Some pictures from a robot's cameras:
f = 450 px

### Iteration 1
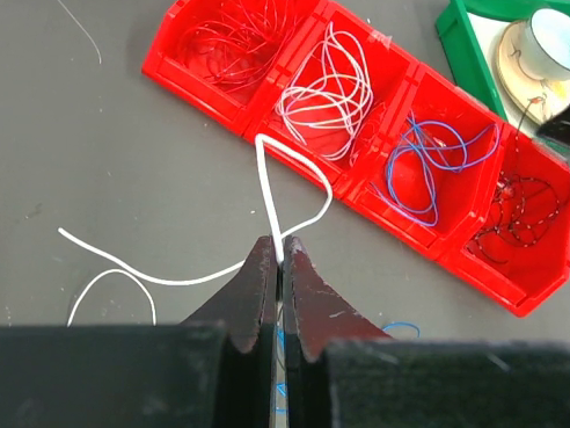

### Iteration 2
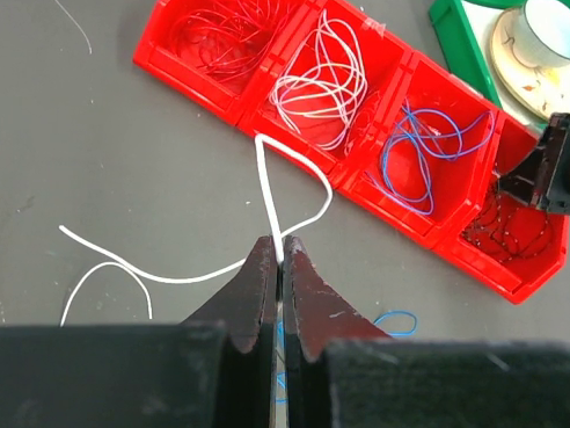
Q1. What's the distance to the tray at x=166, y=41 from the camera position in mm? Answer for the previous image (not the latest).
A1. 433mm

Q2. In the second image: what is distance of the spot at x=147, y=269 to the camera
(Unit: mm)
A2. 407mm

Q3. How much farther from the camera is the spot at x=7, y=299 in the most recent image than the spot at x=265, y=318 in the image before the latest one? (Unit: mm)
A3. 279mm

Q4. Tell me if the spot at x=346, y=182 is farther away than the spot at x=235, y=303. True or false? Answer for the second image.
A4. true

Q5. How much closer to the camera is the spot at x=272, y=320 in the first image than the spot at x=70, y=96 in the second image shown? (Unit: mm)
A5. 343mm

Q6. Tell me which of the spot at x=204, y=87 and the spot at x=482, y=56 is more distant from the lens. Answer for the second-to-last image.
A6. the spot at x=482, y=56

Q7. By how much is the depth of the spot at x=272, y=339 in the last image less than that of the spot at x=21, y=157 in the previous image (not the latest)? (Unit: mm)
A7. 330mm

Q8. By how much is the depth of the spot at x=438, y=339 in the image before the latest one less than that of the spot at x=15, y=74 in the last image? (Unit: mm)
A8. 382mm

